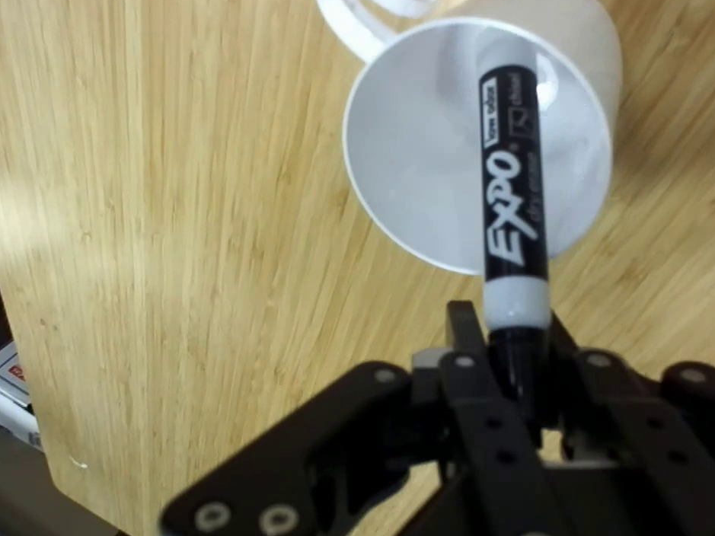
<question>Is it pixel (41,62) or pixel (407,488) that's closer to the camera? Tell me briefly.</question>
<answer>Pixel (41,62) is nearer the lens.</answer>
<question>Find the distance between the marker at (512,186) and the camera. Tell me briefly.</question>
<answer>14.8 centimeters.</answer>
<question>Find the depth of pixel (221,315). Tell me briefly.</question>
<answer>Somewhere near 38.0 centimeters.</answer>
